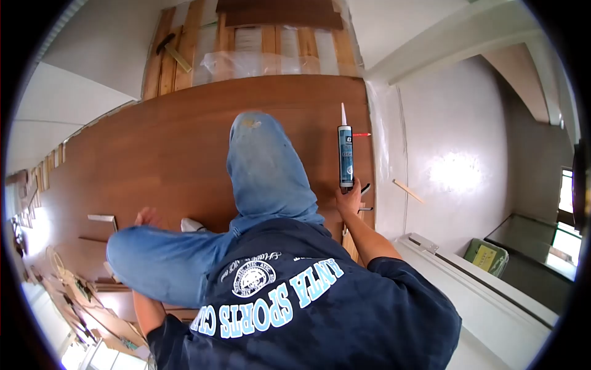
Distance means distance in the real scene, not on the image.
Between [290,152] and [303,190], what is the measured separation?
0.11 m

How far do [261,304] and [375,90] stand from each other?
0.88m

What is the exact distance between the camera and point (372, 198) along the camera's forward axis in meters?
0.81

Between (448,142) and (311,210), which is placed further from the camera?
(448,142)

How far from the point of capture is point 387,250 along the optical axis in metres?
0.43

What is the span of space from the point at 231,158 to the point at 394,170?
696 mm

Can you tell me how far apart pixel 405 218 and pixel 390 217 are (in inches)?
4.43

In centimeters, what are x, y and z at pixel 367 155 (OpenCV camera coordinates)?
(29.6, -13.4, 76.5)

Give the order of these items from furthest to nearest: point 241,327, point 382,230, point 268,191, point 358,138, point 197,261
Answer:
point 382,230
point 358,138
point 268,191
point 197,261
point 241,327

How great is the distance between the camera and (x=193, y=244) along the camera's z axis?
40.1 cm

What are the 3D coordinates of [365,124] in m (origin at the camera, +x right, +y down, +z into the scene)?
(0.292, -0.269, 0.754)

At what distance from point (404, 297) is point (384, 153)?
700 millimetres

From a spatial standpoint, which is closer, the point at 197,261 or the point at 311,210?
the point at 197,261

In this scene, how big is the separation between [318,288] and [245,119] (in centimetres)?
46.3

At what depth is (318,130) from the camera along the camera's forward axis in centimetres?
68.3

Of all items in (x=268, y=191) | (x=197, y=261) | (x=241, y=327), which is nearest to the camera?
(x=241, y=327)

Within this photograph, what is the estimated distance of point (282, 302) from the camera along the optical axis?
0.713 ft

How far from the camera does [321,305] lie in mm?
191

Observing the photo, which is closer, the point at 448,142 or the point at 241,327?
the point at 241,327

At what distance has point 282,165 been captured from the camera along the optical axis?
0.49m

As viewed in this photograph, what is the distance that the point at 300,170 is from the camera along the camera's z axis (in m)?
0.54

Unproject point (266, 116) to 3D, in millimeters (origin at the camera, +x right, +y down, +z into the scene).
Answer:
(-91, -205, 528)

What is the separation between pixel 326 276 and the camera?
9.31 inches
